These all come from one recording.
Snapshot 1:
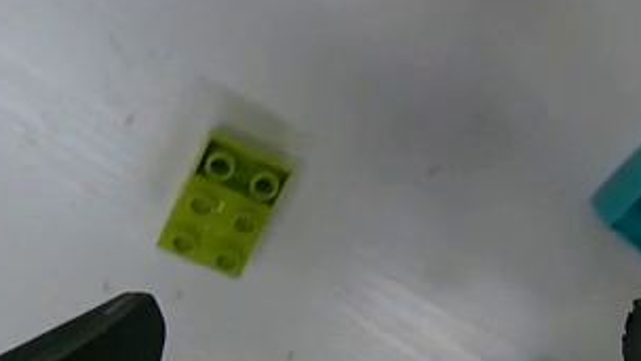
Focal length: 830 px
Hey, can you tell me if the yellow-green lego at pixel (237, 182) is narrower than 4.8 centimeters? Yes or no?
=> yes
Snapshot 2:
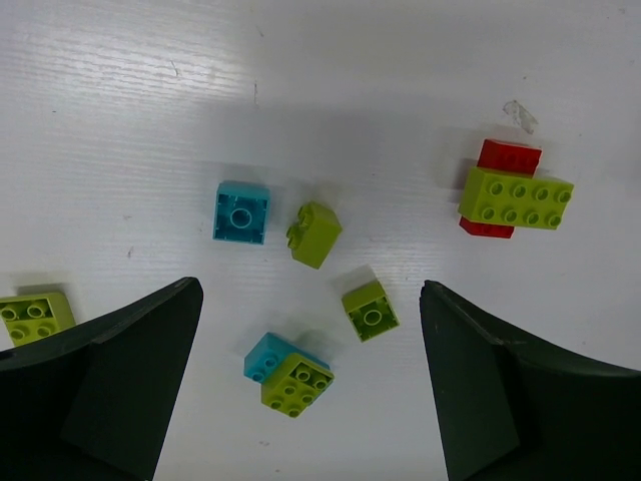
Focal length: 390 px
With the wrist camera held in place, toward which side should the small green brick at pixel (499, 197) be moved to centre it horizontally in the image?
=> left
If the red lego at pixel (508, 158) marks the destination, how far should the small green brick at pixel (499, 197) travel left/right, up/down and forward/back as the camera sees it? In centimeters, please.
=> right 1.0 centimeters, then up 2.7 centimeters, then forward 1.0 centimeters
